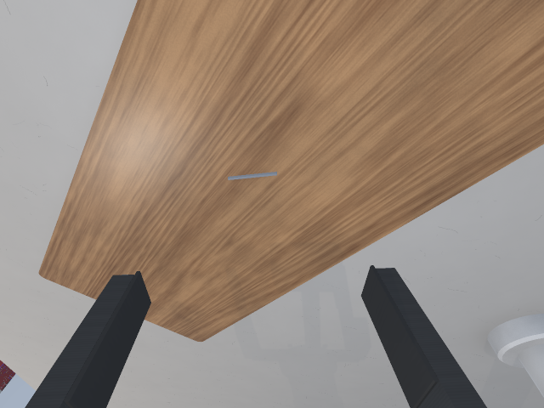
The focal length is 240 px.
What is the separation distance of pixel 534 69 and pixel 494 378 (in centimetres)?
46.5

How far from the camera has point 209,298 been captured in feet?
0.982

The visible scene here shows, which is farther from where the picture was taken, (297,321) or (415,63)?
(297,321)

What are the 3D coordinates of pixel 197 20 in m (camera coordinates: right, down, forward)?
(-0.040, -0.099, 0.131)

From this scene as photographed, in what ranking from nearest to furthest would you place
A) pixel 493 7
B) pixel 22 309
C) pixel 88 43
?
1. pixel 493 7
2. pixel 88 43
3. pixel 22 309

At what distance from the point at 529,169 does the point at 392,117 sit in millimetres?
109

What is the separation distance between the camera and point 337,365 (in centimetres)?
39.3

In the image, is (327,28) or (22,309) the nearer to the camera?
(327,28)

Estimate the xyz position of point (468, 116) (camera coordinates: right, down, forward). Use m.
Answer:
(0.121, -0.053, 0.149)

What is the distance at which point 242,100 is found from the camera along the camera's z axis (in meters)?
0.154

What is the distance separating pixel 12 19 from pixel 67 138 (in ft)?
0.234

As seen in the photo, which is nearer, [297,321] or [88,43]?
[88,43]

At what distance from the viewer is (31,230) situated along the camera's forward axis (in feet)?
0.830

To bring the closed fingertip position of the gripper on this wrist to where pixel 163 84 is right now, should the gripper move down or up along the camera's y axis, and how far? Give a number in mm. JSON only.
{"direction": "up", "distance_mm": 106}

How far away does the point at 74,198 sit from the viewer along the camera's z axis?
0.217 meters

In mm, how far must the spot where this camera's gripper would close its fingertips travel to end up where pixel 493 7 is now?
171

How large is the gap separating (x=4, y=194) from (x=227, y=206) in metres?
0.209

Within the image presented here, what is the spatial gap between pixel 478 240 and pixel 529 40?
15.1cm

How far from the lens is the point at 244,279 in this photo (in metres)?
0.269

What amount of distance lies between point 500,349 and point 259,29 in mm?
407

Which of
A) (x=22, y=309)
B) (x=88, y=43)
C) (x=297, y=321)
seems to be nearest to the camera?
(x=88, y=43)

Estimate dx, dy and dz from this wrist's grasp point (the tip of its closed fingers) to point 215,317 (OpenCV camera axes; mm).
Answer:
(-70, 120, 230)

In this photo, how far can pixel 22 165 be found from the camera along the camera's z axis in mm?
203

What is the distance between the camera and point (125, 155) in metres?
0.186

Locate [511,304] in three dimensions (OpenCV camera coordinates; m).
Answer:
(0.257, 0.108, 0.261)

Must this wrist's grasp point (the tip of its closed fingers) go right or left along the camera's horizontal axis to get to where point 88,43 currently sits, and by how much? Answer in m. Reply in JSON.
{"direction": "left", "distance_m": 0.103}

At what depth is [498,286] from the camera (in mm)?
246
